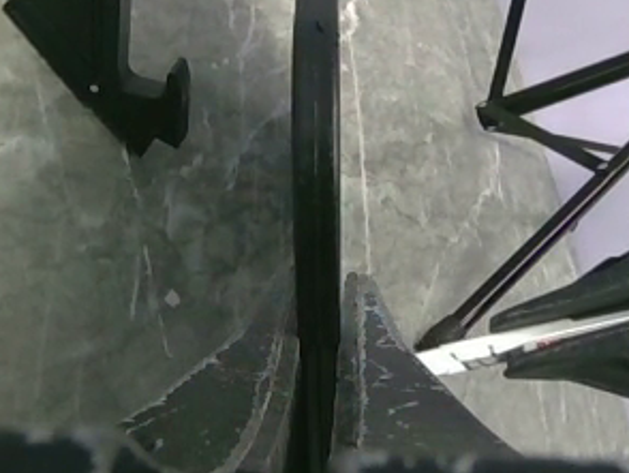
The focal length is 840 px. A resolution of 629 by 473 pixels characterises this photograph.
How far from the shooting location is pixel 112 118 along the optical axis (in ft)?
1.004

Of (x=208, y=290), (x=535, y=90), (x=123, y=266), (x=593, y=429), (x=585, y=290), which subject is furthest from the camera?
(x=593, y=429)

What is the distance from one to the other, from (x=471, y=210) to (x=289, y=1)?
0.223 metres

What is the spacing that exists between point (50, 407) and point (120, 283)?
5.3 cm

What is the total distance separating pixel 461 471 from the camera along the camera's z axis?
0.111 feet

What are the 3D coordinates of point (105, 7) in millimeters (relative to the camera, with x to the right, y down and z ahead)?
(-69, -77, 280)

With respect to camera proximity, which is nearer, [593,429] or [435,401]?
[435,401]

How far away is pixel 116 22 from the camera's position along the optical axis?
0.929 feet

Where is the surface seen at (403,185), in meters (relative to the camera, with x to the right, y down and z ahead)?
(0.055, -0.032, 0.516)

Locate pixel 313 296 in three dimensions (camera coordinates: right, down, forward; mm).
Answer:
(0, 8, 121)

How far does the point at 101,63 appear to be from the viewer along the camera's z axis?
292 mm

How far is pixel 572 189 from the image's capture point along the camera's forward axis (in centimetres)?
83.3

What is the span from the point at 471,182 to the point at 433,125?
0.201ft

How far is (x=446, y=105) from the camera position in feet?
2.052

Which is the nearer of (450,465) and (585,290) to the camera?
(450,465)

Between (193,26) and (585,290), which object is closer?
(585,290)

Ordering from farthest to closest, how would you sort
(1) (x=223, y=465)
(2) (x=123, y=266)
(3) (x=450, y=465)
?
1. (2) (x=123, y=266)
2. (1) (x=223, y=465)
3. (3) (x=450, y=465)

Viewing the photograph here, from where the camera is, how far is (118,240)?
29.9 cm

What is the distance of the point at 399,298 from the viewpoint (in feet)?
1.525

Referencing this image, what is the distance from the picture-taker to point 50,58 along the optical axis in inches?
11.51

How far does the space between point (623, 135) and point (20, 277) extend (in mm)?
707

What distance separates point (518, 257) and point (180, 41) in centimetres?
23.0

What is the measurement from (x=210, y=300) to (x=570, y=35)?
0.660 metres
